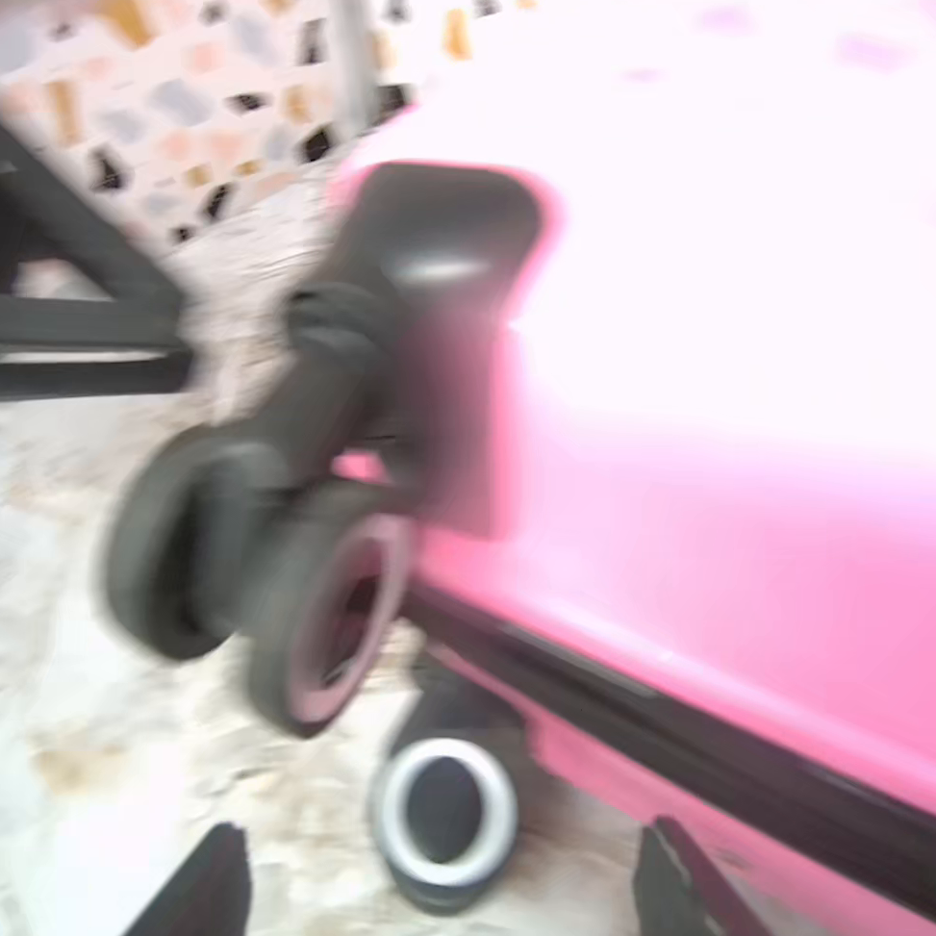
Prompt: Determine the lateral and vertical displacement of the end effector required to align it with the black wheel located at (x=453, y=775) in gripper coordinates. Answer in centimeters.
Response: right 0.2, down 10.8

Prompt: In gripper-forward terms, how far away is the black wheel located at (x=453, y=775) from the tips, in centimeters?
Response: 10.7

